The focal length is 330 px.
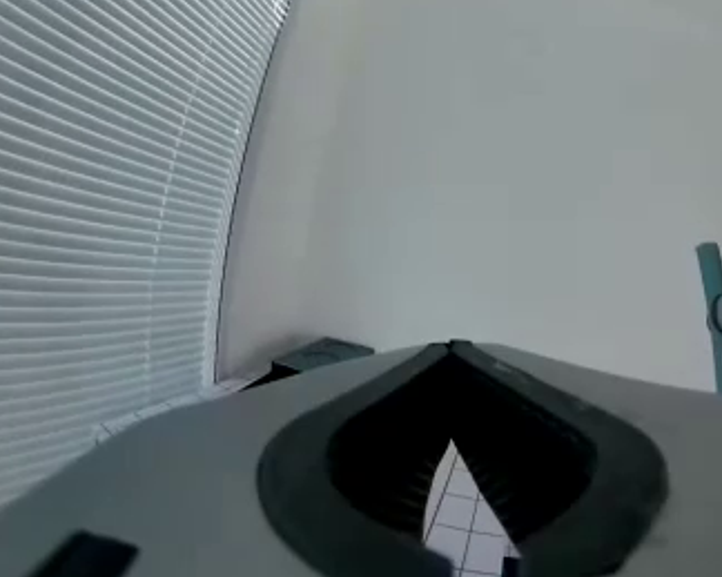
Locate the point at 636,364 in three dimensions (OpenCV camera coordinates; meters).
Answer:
(0.643, 0.230, 0.674)

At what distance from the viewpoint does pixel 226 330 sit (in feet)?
2.558

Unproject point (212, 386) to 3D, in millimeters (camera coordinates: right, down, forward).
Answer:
(-323, 222, 761)

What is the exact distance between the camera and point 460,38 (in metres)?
0.762

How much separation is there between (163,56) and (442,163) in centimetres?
67.9

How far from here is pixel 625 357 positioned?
684 millimetres

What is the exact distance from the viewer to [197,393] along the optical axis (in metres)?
0.735

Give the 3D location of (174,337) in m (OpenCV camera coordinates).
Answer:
(-0.377, 0.112, 0.696)

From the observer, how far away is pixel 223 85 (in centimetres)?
63.3

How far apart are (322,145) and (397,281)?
1.515 feet

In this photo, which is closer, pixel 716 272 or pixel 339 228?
pixel 716 272

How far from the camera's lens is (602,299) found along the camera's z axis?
2.272 feet

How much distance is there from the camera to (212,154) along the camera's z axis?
0.672 m

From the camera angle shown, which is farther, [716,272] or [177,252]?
[177,252]

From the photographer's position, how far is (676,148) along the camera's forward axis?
563 millimetres

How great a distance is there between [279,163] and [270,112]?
130 millimetres

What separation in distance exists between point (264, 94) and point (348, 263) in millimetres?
491

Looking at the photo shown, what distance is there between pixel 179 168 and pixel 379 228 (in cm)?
50.6

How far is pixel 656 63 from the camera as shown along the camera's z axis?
54.2cm

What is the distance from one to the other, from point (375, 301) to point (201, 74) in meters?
0.677

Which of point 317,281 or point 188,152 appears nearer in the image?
point 188,152
